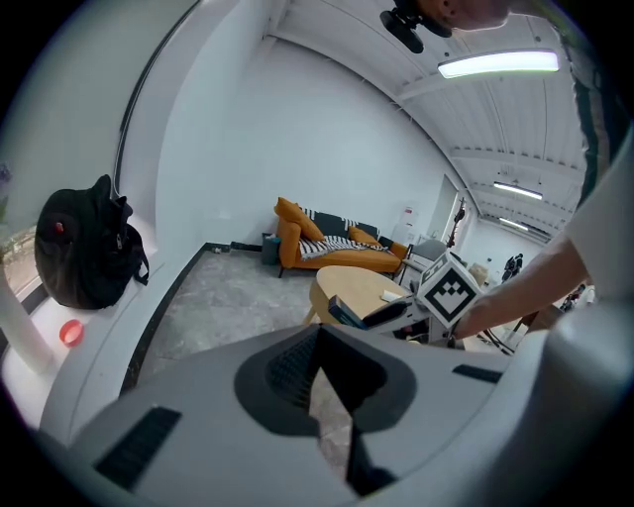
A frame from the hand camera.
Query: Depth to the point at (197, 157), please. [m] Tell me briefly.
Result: Around 0.790 meters.
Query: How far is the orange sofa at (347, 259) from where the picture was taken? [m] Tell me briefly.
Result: Depth: 1.517 meters.
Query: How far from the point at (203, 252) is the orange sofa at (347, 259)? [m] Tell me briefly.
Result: Roughly 1.535 meters in a straight line.
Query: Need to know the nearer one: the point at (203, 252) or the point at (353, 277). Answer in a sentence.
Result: The point at (353, 277) is closest.
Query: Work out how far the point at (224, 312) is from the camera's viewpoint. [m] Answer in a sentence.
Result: It's 0.814 meters away.
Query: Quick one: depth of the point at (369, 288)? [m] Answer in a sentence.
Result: The depth is 0.666 meters.
